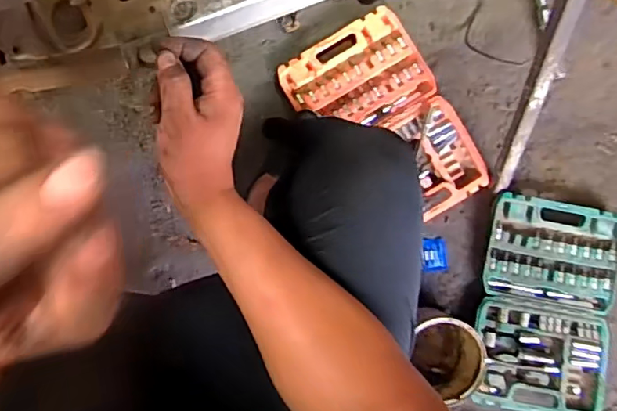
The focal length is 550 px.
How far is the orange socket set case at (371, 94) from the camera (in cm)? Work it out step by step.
Edge pixels: (331, 34), (443, 214)
Physical span: about 40.6 cm
Apparent span = sqrt((443 - 331)^2 + (214 - 34)^2) = 212 px
Depth = focal length * physical span / apparent span = 550 * 40.6 / 212 = 105.3 cm
